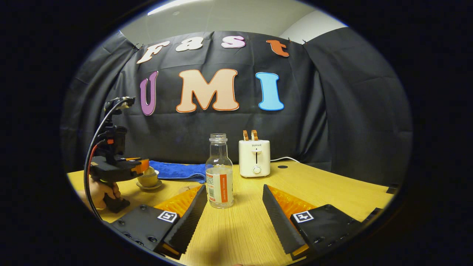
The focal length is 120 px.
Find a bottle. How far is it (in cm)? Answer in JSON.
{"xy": [219, 165], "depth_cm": 25.5}
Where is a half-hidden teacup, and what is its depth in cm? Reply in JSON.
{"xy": [148, 179], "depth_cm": 28.3}
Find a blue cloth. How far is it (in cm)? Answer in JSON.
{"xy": [173, 171], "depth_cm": 46.1}
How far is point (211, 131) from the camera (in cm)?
71.1
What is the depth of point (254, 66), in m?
0.71
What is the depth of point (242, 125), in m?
0.72
